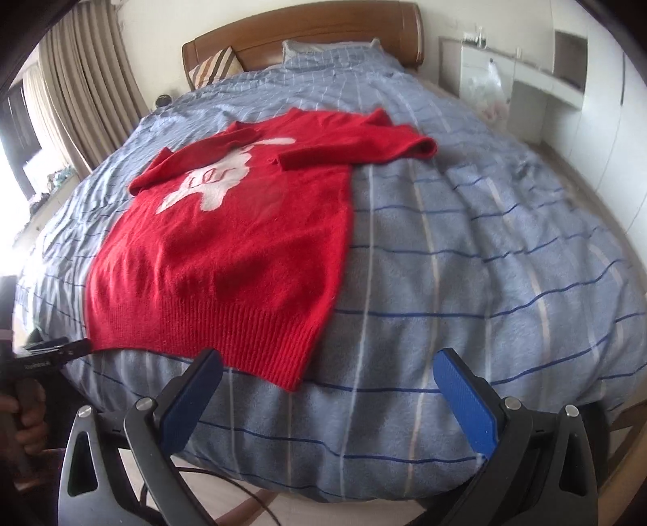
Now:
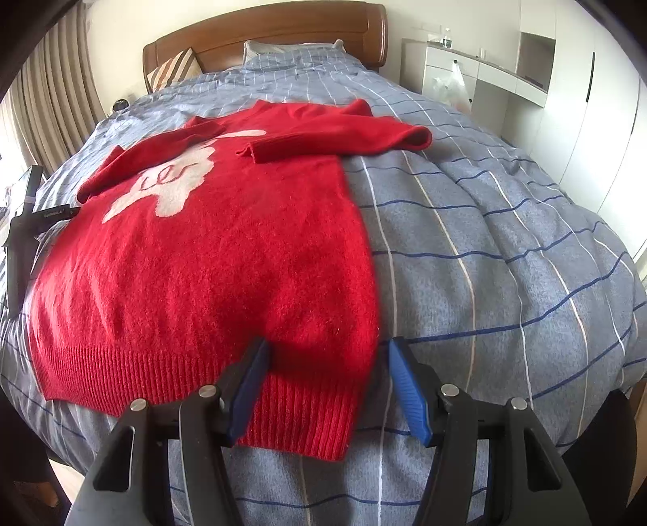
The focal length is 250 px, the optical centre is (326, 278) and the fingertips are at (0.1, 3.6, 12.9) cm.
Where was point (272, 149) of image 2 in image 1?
[295, 159]
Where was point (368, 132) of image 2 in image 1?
[381, 143]
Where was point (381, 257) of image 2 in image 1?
[363, 250]
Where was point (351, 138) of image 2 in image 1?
[364, 148]
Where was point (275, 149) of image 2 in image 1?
[298, 159]
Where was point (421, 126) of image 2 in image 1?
[429, 136]
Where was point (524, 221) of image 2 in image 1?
[511, 225]
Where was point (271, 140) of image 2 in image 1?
[295, 152]
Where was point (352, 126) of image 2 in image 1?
[368, 137]
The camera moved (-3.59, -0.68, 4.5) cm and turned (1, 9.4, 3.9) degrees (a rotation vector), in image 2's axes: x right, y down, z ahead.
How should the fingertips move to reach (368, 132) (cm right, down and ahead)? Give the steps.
Same point in image 1: (381, 143)
Lens distortion: large, but it has little effect on this depth
Corrected for the turn = (381, 143) rotated by (-1, -9.4, -3.9) degrees = (330, 149)
Shift in x = 330 − 368 = -38 px
Pixels from centre = 330 − 326 = 4 px
Depth = (focal length × move right − pixels from centre × move ahead) ÷ shift = (250 × (-3.59) − 4 × 4.5) ÷ (-38) = (-897.5 − 18) ÷ (-38) = -915.5 ÷ (-38) = 24.1 cm
Right of the camera ≈ 4.7 cm
Down from the camera ≈ -16.2 cm
Offset = (right, down, depth) − fingertips = (4.7, -16.2, 24.1) − (0.1, 3.6, 12.9) = (4.6, -19.8, 11.2) cm
Is that point where the fingertips would close? no
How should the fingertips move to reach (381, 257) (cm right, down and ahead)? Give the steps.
Same point in image 1: (363, 250)
Lens distortion: small
Corrected for the turn = (363, 250) rotated by (-1, -9.4, -3.9) degrees = (320, 254)
Shift in x = 320 − 381 = -61 px
Pixels from centre = 320 − 326 = -6 px
Depth = (focal length × move right − pixels from centre × move ahead) ÷ shift = (250 × (-3.59) − (-6) × 4.5) ÷ (-61) = (-897.5 − (-27)) ÷ (-61) = -870.5 ÷ (-61) = 14.3 cm
Right of the camera = (x − centre x) × depth ÷ focal length = (381 − 326) × 14.3 ÷ 250 = 3.1 cm
Down from the camera = (y − centre y) × depth ÷ focal length = (257 − 278) × 14.3 ÷ 250 = -1.2 cm
Offset = (right, down, depth) − fingertips = (3.1, -1.2, 14.3) − (0.1, 3.6, 12.9) = (3.0, -4.8, 1.4) cm
Is that point where the fingertips would close? no
